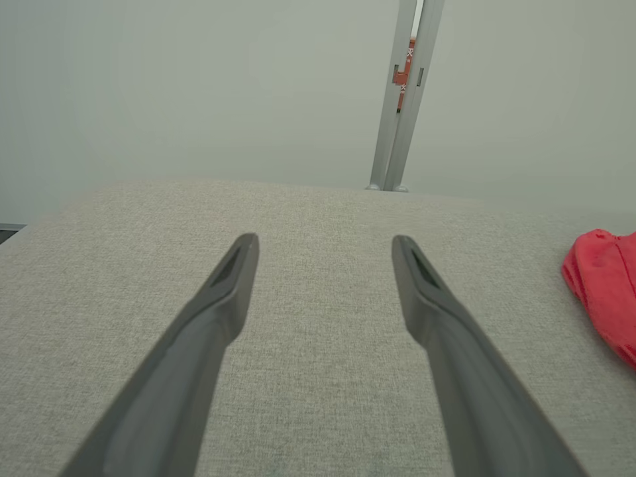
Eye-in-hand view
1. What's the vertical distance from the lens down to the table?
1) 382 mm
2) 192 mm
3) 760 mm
2
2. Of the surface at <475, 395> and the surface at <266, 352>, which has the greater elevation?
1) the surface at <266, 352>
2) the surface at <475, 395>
2
